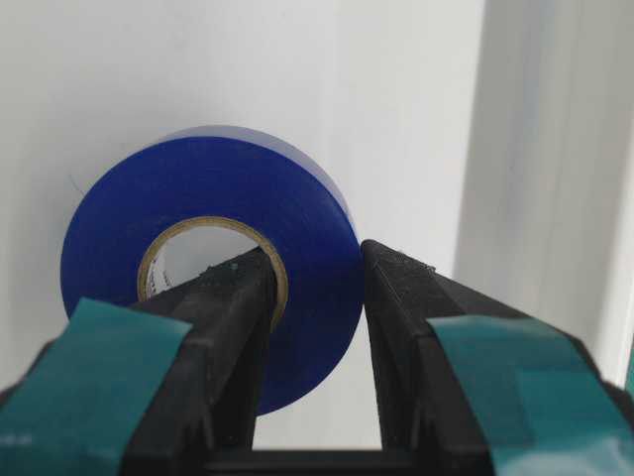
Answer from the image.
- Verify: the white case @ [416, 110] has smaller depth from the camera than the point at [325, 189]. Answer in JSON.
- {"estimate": false}
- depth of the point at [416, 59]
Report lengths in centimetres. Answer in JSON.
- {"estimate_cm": 18.8}
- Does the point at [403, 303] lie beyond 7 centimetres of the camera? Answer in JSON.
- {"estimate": true}
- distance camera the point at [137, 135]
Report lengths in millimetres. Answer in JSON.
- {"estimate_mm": 199}
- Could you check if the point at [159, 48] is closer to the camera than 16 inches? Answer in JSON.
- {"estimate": true}
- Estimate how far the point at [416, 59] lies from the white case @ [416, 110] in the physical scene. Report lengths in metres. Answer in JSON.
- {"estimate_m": 0.015}
